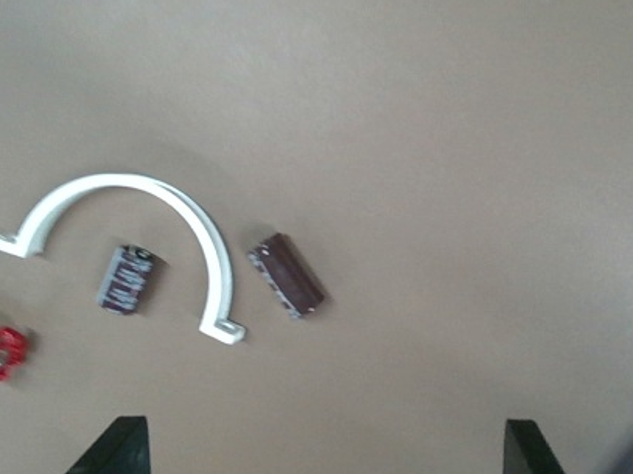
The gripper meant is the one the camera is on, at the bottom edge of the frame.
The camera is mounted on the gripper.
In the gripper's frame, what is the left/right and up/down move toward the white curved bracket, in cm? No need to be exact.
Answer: left: 25 centimeters / up: 2 centimeters
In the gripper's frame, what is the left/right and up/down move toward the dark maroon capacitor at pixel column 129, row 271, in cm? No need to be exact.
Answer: left: 16 centimeters / up: 0 centimeters
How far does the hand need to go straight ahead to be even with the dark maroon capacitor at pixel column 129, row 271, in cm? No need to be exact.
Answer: 28 centimeters
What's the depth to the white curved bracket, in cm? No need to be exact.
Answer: 45 centimeters
